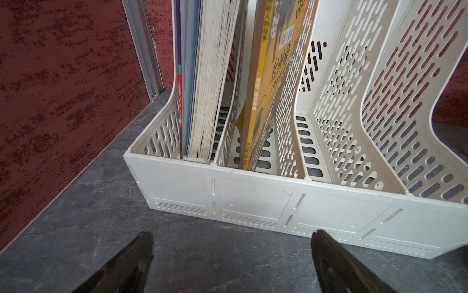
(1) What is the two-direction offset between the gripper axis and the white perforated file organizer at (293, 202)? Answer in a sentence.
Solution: To line the gripper up with the white perforated file organizer at (293, 202) in its own frame, it should move 5.7 cm right and 2.6 cm down.
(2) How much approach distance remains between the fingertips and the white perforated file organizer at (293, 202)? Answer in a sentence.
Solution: The forward distance from the fingertips along the gripper's pointing direction to the white perforated file organizer is 5.3 cm.
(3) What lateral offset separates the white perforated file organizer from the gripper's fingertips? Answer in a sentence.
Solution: Measured left/right from the fingertips, the white perforated file organizer sits 5.7 cm right.
